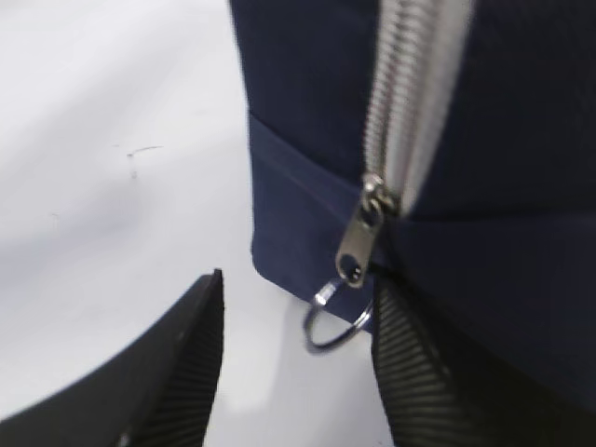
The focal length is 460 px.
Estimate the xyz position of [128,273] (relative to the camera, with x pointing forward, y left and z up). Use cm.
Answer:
(21.8, 8.2, -3.2)

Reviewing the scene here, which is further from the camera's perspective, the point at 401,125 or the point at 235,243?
the point at 235,243

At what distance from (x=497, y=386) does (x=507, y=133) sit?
0.130 ft

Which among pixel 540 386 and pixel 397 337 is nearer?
pixel 540 386

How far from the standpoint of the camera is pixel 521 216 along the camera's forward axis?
0.089 m

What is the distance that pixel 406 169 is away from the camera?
0.088 m

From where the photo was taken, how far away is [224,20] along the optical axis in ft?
1.350

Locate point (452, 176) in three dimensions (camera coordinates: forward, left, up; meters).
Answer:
(0.084, -0.028, 0.006)

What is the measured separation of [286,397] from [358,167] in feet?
0.344

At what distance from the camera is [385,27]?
74 millimetres

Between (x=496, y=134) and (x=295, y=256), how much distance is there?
97mm

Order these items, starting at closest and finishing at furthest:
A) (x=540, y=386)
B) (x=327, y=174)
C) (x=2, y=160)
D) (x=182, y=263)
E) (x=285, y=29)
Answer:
(x=540, y=386) → (x=285, y=29) → (x=327, y=174) → (x=182, y=263) → (x=2, y=160)

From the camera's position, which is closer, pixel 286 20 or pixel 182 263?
pixel 286 20

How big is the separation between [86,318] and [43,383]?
30 mm

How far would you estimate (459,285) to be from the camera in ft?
0.360

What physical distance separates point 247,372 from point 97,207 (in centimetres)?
13.4

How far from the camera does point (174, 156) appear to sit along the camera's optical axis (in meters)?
0.274

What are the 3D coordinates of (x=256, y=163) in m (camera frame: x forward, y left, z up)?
(0.136, 0.013, 0.013)

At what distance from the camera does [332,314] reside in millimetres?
185

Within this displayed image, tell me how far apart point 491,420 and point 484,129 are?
0.142ft

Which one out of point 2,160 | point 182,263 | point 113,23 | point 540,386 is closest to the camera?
point 540,386

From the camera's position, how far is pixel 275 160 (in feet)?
0.415

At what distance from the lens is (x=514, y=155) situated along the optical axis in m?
0.078
